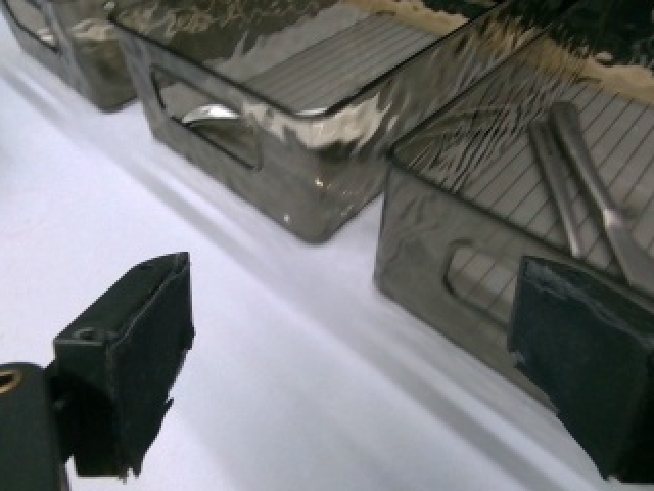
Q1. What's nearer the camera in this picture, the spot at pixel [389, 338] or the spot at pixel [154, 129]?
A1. the spot at pixel [389, 338]

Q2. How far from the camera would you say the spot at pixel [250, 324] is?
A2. approximately 19.7 cm

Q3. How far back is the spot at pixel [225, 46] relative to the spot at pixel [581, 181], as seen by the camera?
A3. approximately 5.5 cm

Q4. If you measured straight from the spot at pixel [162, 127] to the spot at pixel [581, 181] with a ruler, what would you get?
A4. approximately 24.4 cm

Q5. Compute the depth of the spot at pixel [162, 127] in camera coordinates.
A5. approximately 26.5 cm

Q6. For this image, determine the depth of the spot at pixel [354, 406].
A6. approximately 17.3 cm

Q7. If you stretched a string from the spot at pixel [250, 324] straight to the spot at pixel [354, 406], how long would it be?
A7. approximately 5.8 cm

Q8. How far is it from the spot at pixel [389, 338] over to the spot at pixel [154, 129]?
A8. approximately 19.5 cm

